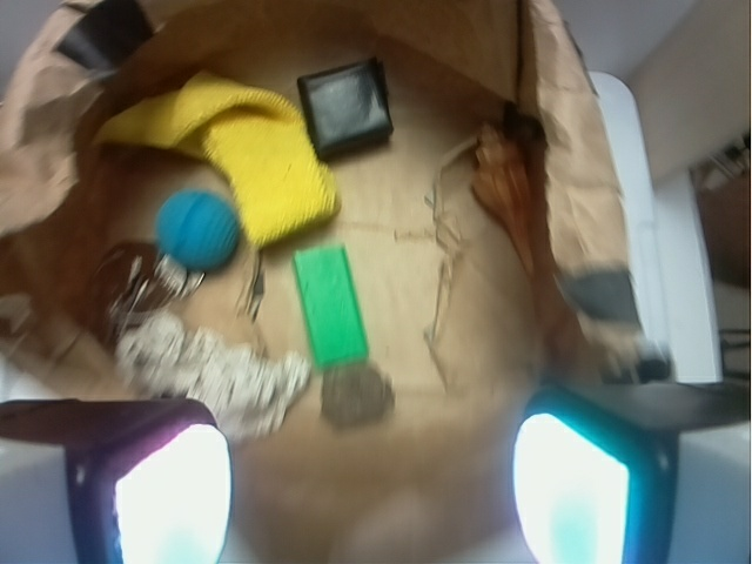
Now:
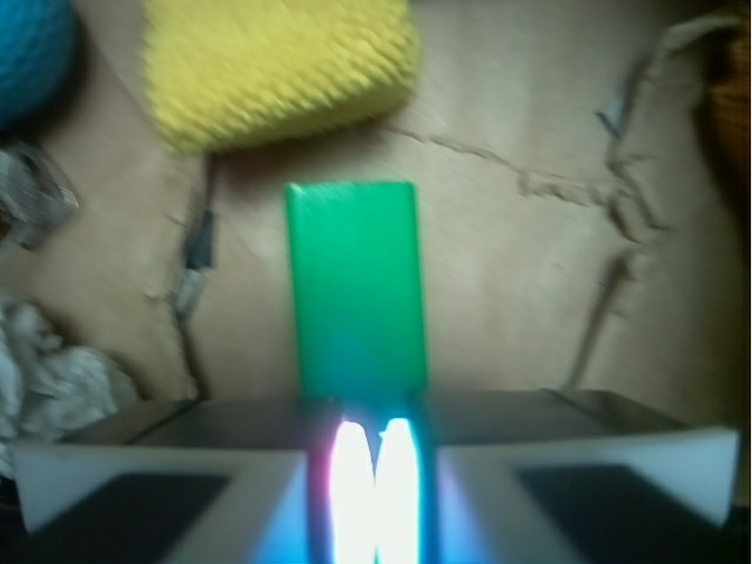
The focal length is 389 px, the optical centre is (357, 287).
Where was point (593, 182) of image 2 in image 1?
[427, 228]
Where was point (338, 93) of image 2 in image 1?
[307, 220]
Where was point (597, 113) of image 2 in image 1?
[424, 198]
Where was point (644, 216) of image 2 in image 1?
[455, 239]
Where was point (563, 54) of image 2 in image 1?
[404, 176]
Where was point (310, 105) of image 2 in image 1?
[297, 225]
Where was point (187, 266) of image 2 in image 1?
[253, 294]
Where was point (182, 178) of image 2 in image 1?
[247, 257]
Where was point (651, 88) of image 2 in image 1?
[448, 181]
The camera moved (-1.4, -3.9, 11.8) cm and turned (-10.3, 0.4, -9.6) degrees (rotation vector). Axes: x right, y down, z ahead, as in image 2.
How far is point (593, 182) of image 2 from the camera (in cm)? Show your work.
Match in image 1: (427, 228)
Lens distortion: too large to triangulate
Depth ~ 9.8 cm
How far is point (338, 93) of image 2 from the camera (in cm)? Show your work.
Match in image 1: (307, 220)
Lens distortion: small
With the camera's turn undone = (307, 220) rotated by (10.3, -0.4, 9.6) degrees = (320, 137)
Shift in y = 137 - 93 = 44 px
Pixels from centre = 137 - 287 = -150 px
Depth = (focal length * move down - pixels from centre * move ahead) / shift = (389 * (-3.9) - (-150) * 11.8) / 44 = (-1517.1 - (-1770)) / 44 = 252.9 / 44 = 5.7 cm
